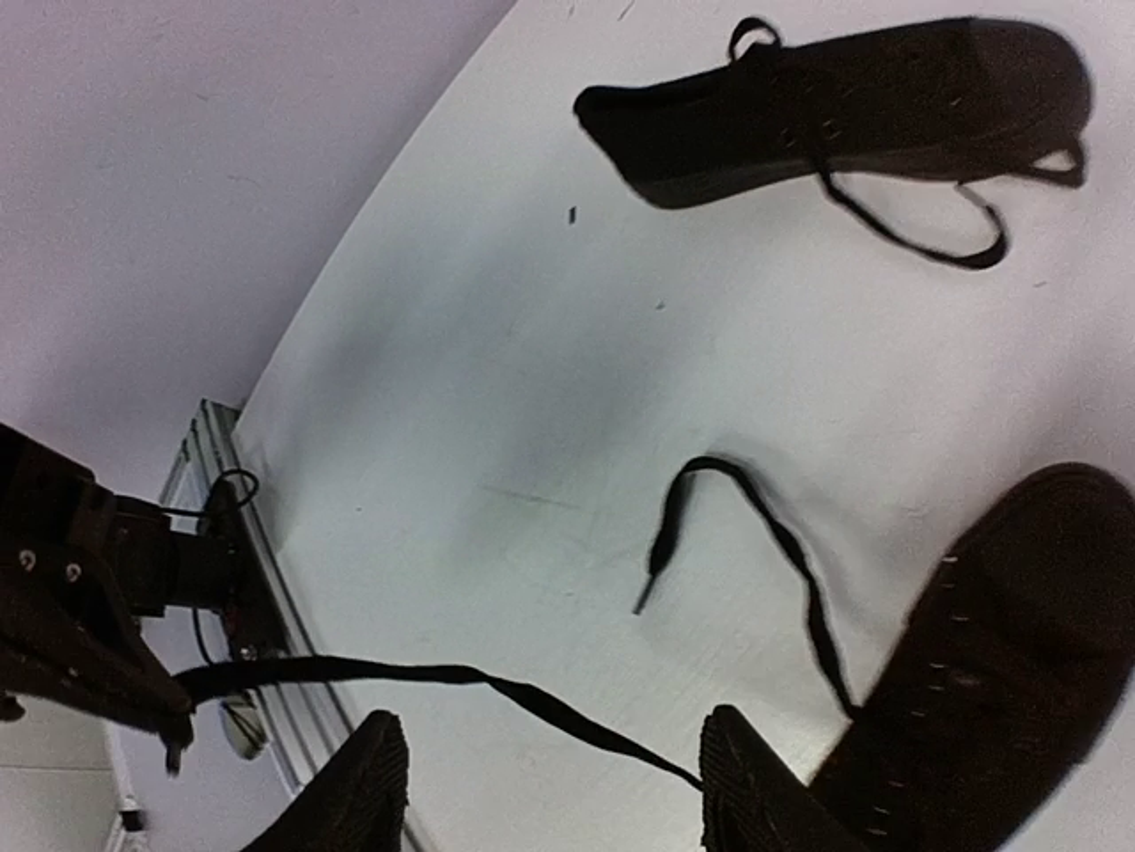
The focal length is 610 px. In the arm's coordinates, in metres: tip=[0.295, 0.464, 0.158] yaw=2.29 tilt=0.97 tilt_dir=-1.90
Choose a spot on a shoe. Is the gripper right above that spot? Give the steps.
Shoe: at (960, 98)
Going straight down, the gripper lands at: (803, 660)
Offset right in the picture ≈ 0.119 m
Offset up in the picture ≈ 0.208 m
Picture right, in the arm's axes = (cos(yaw), sin(yaw)) = (cos(2.29), sin(2.29)) = (-0.659, 0.752)
Picture up, in the arm's axes = (-sin(yaw), cos(yaw)) = (-0.752, -0.659)
Move = offset right × picture right + offset up × picture up = 0.119 × (-0.659, 0.752) + 0.208 × (-0.752, -0.659) = (-0.235, -0.048) m
Goal = tip + move = (0.295, 0.464) + (-0.235, -0.048) = (0.060, 0.416) m
Distance to move = √((-0.235)² + (-0.048)²) = 0.240 m
Lined up (within 0.02 m)? 0.240 ≥ 0.02, so no
